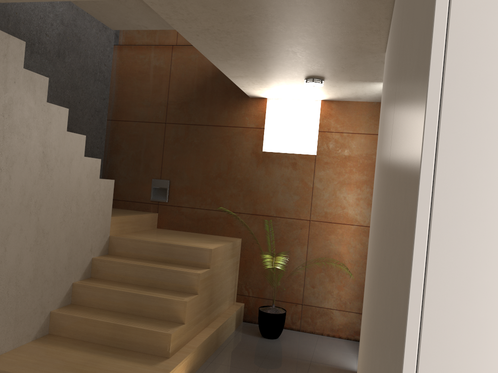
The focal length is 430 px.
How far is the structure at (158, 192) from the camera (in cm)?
515.5
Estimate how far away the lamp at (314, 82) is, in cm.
390.0
